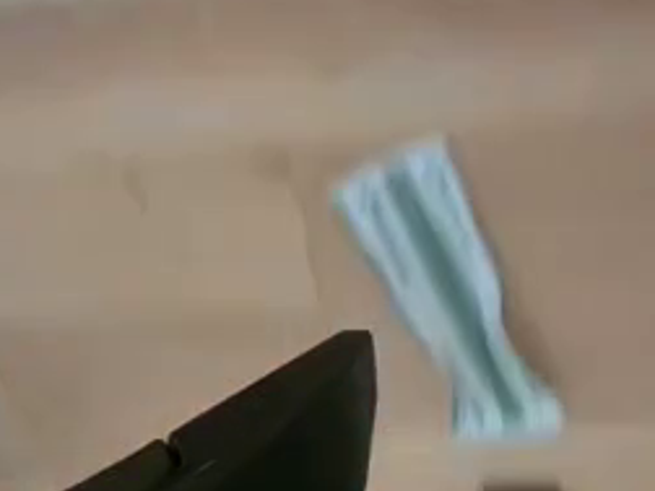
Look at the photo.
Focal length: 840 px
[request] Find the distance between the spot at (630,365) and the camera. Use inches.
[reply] About 8.8 inches
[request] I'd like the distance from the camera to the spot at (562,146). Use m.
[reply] About 0.204 meters
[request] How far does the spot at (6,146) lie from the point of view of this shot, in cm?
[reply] About 25.8 centimeters
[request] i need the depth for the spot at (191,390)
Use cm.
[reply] About 27.6 centimeters
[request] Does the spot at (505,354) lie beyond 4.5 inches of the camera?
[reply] Yes
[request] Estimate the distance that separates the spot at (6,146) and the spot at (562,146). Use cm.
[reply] About 15.5 centimeters
